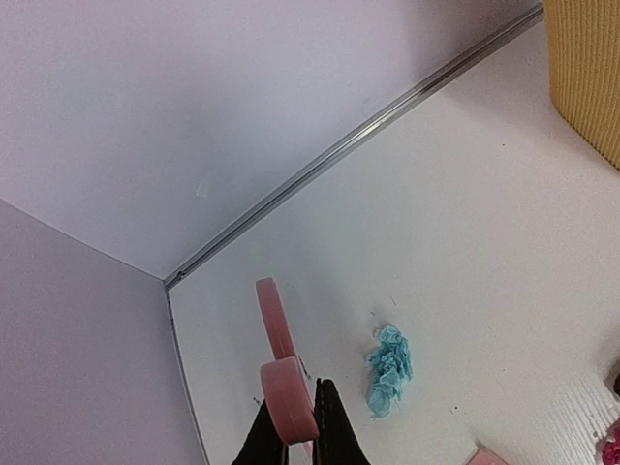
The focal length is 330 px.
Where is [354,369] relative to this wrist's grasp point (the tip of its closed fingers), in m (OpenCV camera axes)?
(0.047, 0.072, 0.176)

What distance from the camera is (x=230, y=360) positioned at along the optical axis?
33.7 centimetres

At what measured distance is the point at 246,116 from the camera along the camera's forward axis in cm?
34.4

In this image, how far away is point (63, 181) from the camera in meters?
0.302

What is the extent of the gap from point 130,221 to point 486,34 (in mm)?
551

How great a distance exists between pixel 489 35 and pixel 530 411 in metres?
0.461

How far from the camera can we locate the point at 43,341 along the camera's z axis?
0.242 metres

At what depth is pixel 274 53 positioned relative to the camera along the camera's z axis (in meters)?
0.302

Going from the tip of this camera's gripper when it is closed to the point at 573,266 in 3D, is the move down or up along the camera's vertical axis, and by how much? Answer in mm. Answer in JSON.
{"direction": "up", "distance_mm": 20}

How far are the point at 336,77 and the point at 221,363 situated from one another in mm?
348

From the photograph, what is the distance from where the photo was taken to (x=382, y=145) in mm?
360

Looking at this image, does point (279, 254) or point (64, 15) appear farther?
point (279, 254)

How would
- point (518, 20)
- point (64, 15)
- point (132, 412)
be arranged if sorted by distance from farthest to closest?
point (518, 20) > point (132, 412) > point (64, 15)

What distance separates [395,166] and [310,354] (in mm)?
211

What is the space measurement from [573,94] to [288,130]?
312 millimetres

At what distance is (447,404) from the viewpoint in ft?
0.710

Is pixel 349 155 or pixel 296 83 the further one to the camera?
pixel 349 155

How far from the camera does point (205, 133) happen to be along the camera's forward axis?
34.0cm

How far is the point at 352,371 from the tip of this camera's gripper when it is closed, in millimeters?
196

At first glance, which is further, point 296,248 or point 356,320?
point 296,248

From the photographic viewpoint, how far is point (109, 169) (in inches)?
12.58

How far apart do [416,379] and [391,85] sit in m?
0.336

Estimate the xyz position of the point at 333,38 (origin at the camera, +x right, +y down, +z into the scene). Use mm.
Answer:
(35, -201, 311)

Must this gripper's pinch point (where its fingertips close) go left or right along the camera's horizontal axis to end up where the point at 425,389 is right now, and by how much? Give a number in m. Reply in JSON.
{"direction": "right", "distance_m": 0.101}

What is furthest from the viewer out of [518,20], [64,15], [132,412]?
[518,20]

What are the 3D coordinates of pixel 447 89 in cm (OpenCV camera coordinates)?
(17.6, -16.5, 34.7)

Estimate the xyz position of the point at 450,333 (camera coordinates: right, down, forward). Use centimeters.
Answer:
(12.2, 8.7, 24.1)
